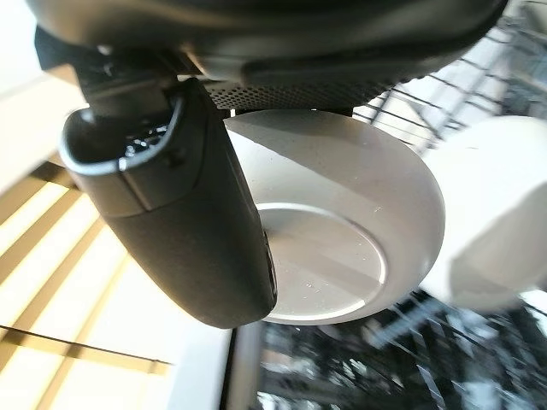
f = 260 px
How far is the spot at (232, 129) from the spot at (443, 213), in cm? Answer: 9.9cm
What's the z-distance of the spot at (100, 169) from the camera, in cm? Answer: 4.7cm
Please estimate how far the spot at (100, 169) lies from the spot at (125, 214). [cm] Answer: 1.0cm
